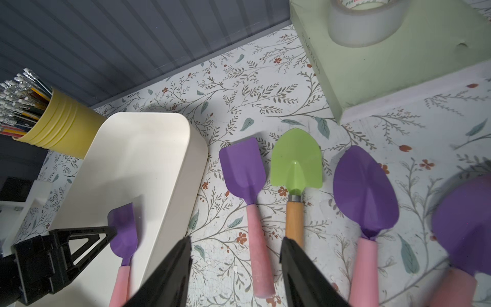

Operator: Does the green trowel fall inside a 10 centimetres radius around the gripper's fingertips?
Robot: No.
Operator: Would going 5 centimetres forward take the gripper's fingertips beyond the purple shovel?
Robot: No.
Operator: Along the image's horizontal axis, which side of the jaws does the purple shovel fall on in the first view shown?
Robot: Right.
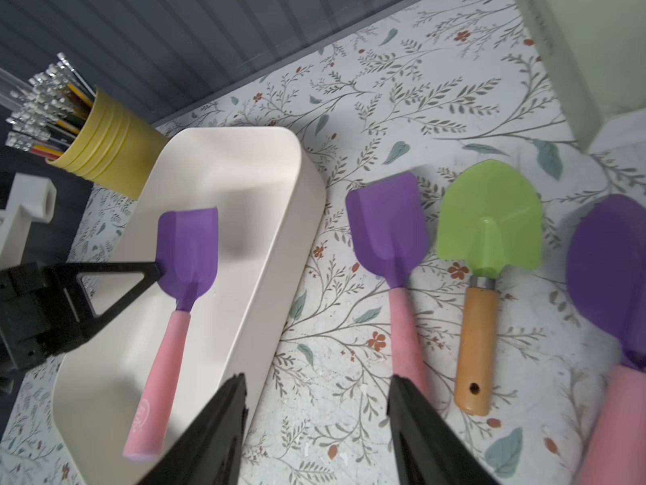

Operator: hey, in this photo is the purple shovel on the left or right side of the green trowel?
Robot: Left.
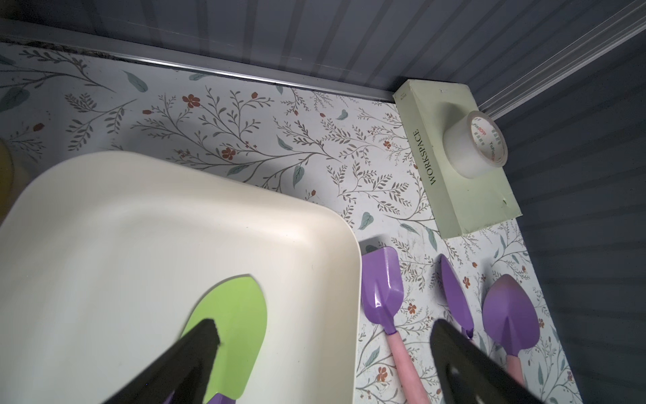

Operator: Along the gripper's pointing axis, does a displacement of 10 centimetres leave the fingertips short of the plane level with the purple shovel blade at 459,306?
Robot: Yes.
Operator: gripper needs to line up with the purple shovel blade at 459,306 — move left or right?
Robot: Right.
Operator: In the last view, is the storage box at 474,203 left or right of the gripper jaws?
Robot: Right.
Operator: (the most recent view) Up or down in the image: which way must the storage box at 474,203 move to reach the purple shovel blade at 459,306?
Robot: Down.
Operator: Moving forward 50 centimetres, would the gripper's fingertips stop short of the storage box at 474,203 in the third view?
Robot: No.
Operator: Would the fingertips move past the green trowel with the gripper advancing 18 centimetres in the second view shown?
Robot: Yes.
